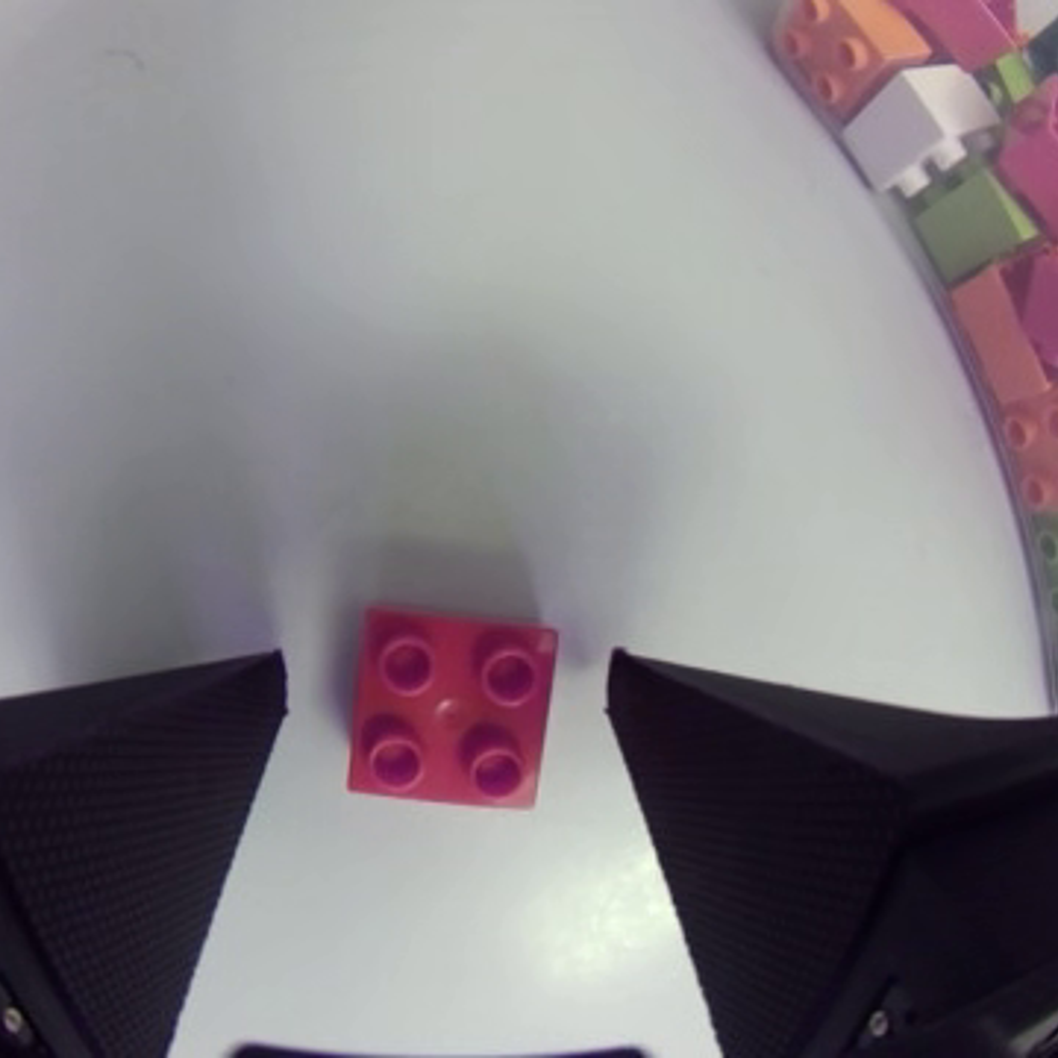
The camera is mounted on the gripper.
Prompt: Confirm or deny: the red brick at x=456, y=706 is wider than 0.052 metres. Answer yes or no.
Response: no

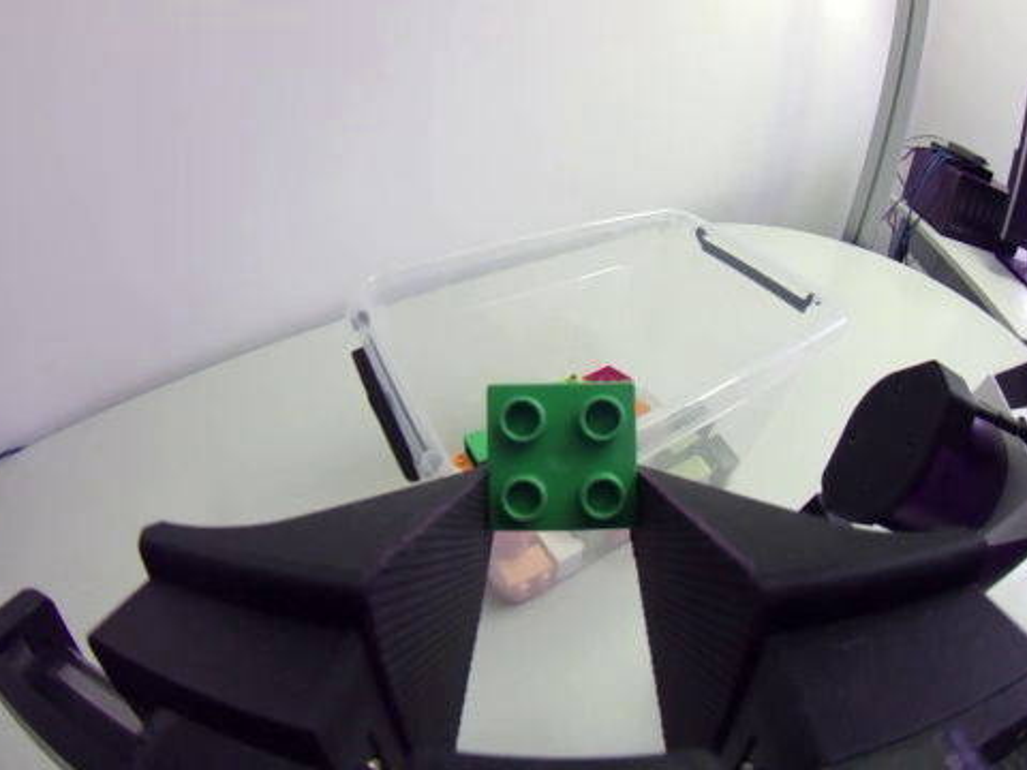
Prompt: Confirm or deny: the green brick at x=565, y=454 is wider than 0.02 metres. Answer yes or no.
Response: yes

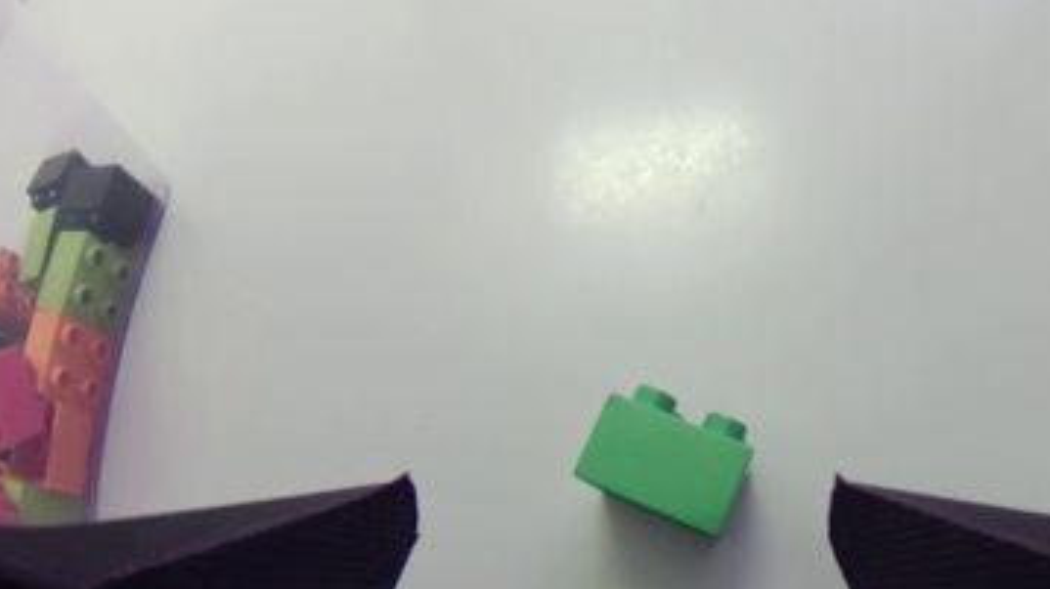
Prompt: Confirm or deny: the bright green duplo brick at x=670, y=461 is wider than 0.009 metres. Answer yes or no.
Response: yes

